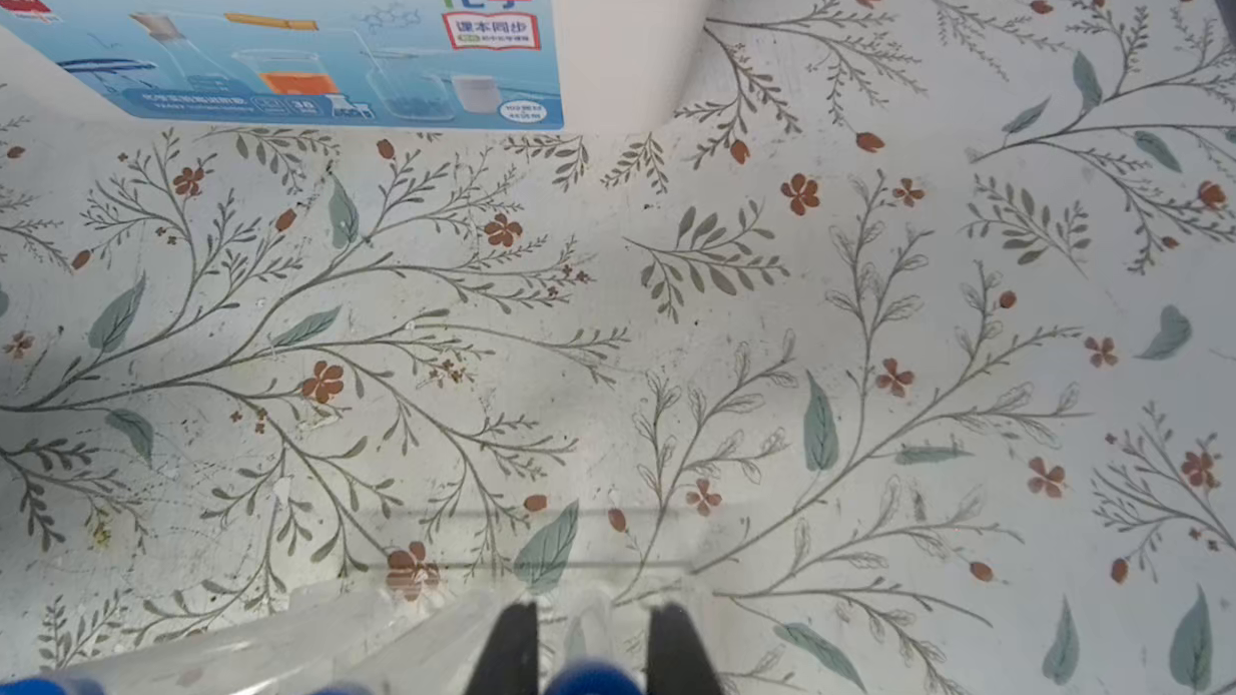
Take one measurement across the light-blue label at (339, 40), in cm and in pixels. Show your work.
Actual span ~ 18.0 cm
Endpoints: (14, 34), (553, 44)
Span in the image = sqrt((553 - 14)**2 + (44 - 34)**2) = 539 px
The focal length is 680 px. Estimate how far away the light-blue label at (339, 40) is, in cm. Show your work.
Depth = focal length * actual span / span in the image = 680 * 18.0 / 539 = 22.7 cm
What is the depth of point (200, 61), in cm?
23.5
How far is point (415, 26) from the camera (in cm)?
21.3
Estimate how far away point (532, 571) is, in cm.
24.4
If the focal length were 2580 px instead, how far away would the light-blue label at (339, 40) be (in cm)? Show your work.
Depth = focal length * actual span / span in the image = 2580 * 18.0 / 539 = 86.2 cm
